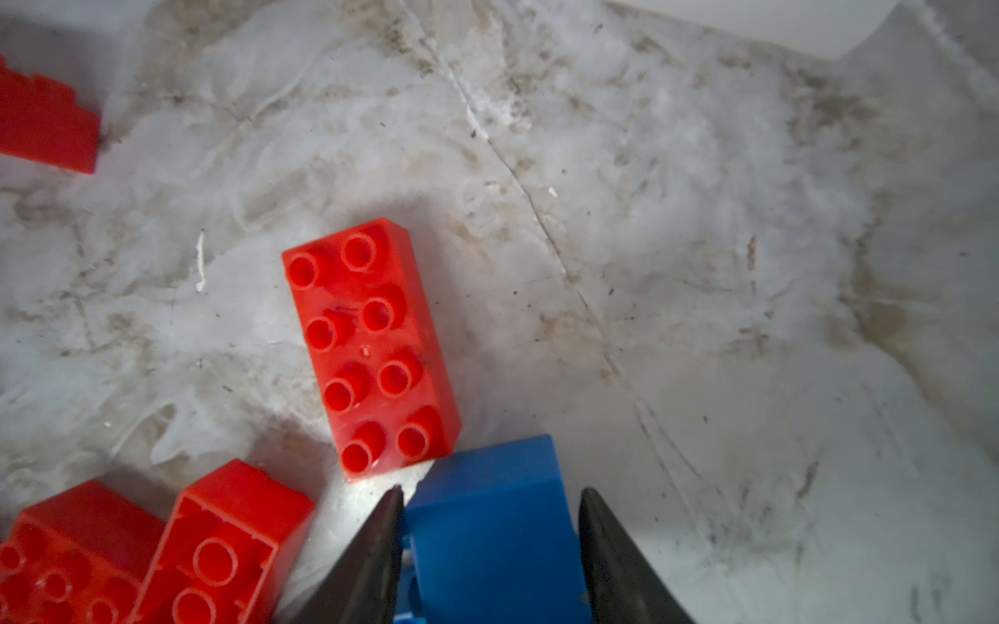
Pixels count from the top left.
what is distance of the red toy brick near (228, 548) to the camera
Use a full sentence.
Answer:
As far as I can tell, the red toy brick near (228, 548) is 101 mm from the camera.
